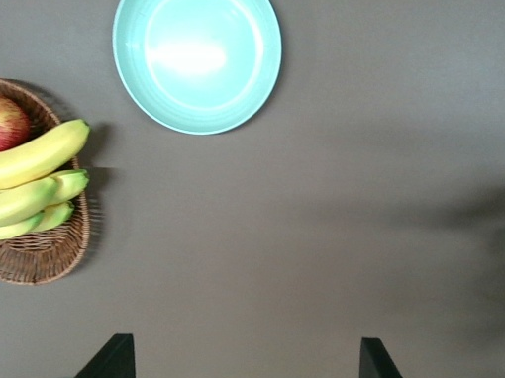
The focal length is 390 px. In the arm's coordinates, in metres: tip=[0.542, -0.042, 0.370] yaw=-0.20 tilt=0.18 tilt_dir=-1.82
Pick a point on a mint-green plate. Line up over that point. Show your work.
Mint-green plate: pixel (197, 46)
Where the gripper would land: (266, 186)
Gap right in the picture ≈ -0.081 m
Gap up in the picture ≈ 0.178 m
Picture right, in the arm's axes = (cos(yaw), sin(yaw)) = (cos(-0.20), sin(-0.20)) = (0.980, -0.199)
Picture up, in the arm's axes = (-sin(yaw), cos(yaw)) = (0.199, 0.980)
Move = gap right * picture right + gap up * picture up = -0.081 * (0.980, -0.199) + 0.178 * (0.199, 0.980) = (-0.044, 0.191) m
Goal = tip + move = (0.542, -0.042) + (-0.044, 0.191) = (0.498, 0.149) m
Length of the move = sqrt((-0.044)^2 + 0.191^2) = 0.196 m
Lined up before moving (within 0.02 m)? 0.196 >= 0.02, so no
